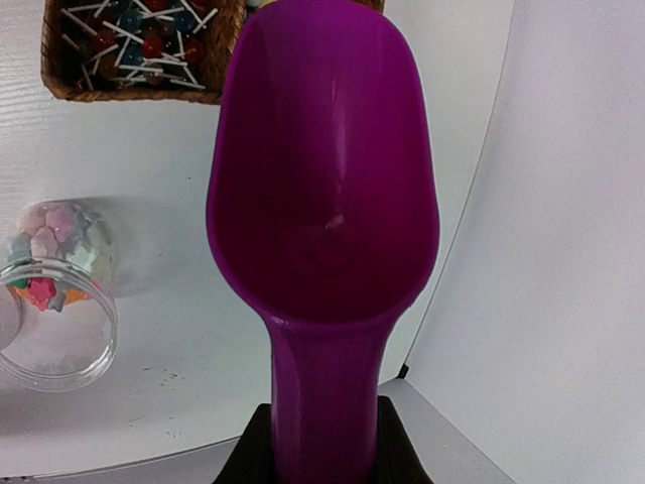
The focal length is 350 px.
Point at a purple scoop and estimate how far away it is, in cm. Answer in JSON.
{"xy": [324, 214], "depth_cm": 11.7}
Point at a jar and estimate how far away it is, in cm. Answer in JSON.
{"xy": [56, 301], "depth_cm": 21.2}
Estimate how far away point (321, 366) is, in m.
0.067
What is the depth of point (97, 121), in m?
0.194
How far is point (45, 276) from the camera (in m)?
0.194
